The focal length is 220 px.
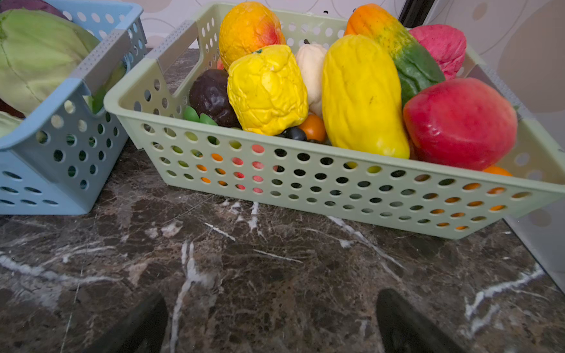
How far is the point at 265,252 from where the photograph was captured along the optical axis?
17.2 centimetres

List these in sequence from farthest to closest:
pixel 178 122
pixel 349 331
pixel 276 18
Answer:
1. pixel 276 18
2. pixel 349 331
3. pixel 178 122

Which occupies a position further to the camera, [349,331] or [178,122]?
[349,331]

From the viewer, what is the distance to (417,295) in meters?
0.17

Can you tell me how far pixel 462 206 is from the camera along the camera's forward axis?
155 millimetres

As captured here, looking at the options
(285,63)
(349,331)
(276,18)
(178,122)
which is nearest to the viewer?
(178,122)

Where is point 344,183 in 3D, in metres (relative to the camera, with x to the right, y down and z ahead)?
(0.043, 0.005, 0.154)

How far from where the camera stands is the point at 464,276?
178 millimetres

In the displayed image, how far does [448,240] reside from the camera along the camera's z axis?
19.6 cm

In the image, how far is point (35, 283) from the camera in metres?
0.14

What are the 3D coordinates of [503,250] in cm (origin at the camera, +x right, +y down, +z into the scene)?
(19.0, 6.0, 19.6)

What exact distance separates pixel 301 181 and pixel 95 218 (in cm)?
17.2

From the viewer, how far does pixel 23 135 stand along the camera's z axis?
0.11 m

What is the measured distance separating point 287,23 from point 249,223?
0.23 meters

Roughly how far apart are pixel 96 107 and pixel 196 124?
11.0cm

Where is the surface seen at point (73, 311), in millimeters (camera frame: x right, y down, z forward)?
(-138, 83, 136)

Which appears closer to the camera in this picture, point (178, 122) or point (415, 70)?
point (178, 122)

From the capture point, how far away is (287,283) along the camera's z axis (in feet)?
0.53

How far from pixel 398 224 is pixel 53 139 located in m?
0.26

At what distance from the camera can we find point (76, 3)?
225 mm

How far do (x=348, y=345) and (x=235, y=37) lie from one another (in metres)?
0.25

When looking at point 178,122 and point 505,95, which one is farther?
point 505,95

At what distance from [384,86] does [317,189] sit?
80 mm
